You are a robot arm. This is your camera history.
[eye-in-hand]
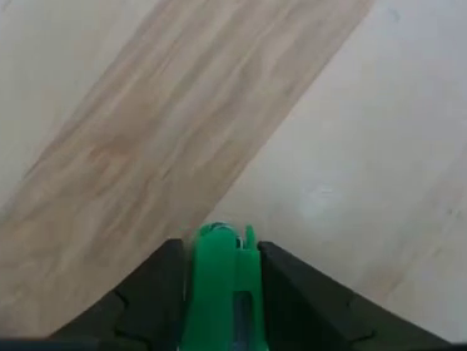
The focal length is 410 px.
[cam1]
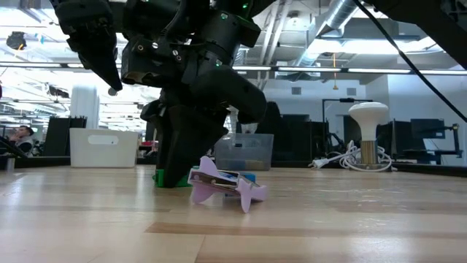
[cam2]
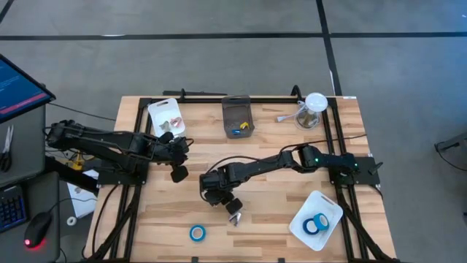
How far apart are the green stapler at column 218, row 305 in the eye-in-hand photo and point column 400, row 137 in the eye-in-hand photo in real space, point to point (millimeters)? Close to 66mm.
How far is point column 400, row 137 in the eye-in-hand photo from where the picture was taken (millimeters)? It's about 116mm away.
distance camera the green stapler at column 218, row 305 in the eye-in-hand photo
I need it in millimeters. It's 95mm away.
